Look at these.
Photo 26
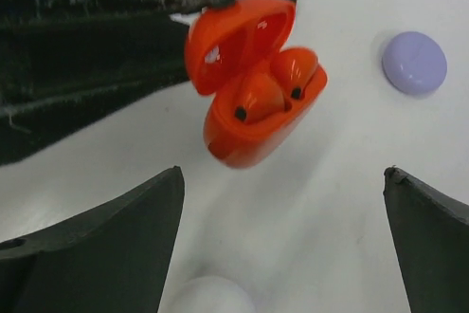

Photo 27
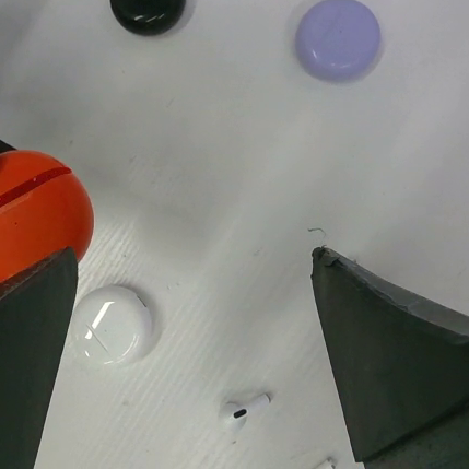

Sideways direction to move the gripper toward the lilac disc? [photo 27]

right

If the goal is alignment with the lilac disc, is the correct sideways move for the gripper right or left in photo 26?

right

